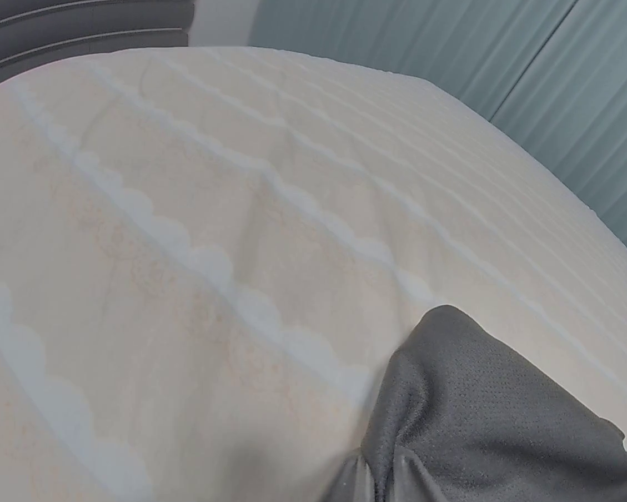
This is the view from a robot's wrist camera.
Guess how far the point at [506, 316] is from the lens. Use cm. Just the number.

16.9

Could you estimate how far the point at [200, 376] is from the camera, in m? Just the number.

0.095

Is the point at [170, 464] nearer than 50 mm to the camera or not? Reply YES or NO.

NO

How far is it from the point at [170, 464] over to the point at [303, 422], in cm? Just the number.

4.7

